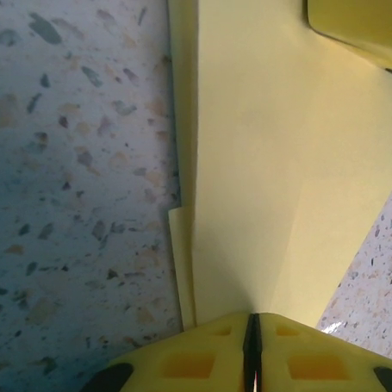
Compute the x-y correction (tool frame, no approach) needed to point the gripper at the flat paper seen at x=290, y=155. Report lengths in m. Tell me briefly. It needs 0.010 m right and 0.044 m up.
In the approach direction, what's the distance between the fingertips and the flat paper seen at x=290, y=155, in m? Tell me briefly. Roughly 0.020 m.
